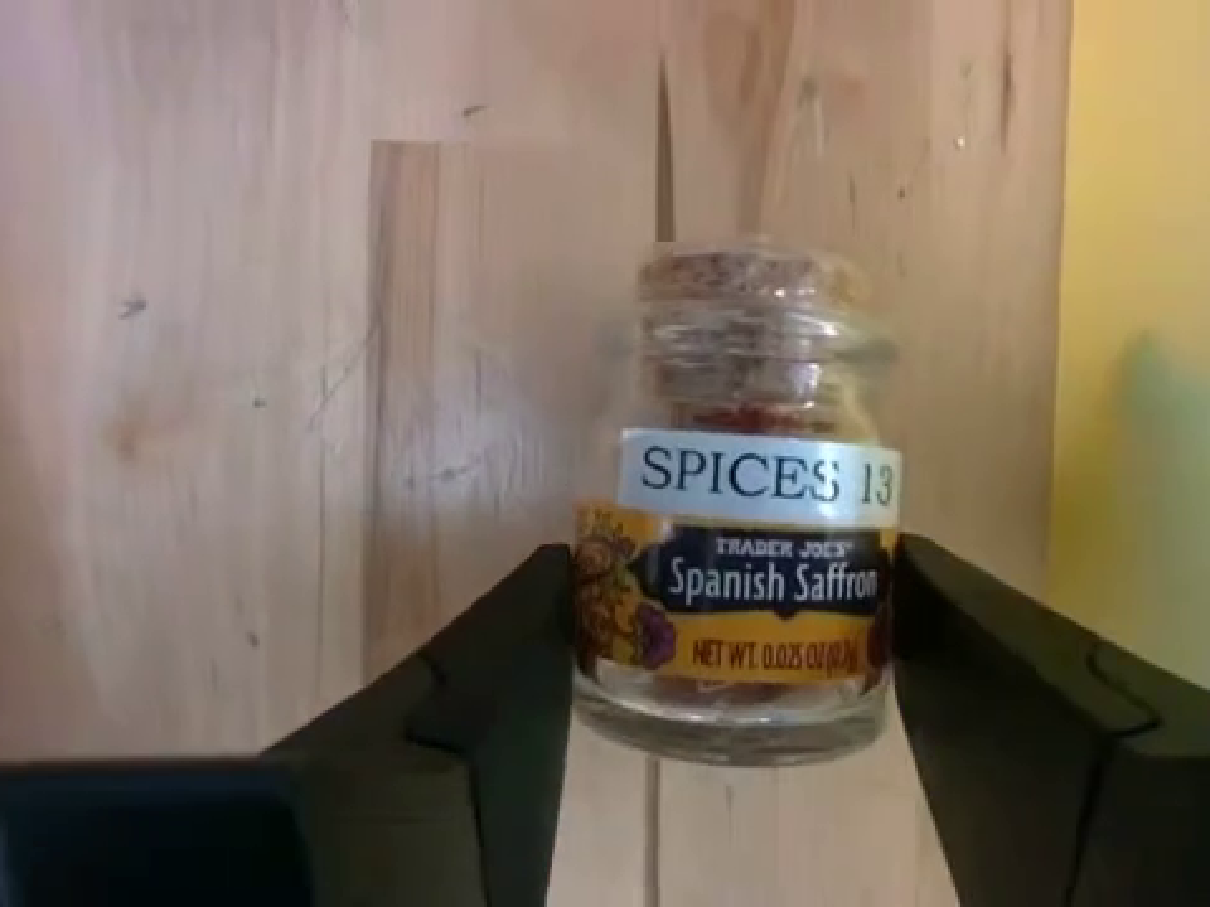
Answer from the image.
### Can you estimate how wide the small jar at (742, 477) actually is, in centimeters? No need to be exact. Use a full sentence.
The small jar at (742, 477) is approximately 4 centimeters in width.

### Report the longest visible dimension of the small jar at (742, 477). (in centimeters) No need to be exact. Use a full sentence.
The overall length of the small jar at (742, 477) works out to 6 centimeters.

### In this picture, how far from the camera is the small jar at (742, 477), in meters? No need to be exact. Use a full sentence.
The camera is separated from the small jar at (742, 477) by 0.09 meters.

